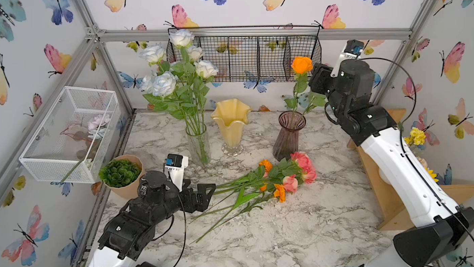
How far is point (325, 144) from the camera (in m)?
1.102
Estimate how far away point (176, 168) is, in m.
0.630
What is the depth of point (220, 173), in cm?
101.6
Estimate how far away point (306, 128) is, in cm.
116.7
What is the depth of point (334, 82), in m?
0.612
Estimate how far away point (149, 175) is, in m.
0.553
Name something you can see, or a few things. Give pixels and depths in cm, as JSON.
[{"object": "yellow ruffled vase", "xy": [231, 115], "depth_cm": 98.9}, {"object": "clear glass vase", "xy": [196, 131], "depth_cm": 94.6}, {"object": "small orange marigold flower", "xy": [267, 164], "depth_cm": 99.9}]
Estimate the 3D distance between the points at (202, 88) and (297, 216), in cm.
55.7
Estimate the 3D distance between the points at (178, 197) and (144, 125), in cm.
68.9
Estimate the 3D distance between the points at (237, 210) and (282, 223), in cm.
16.6
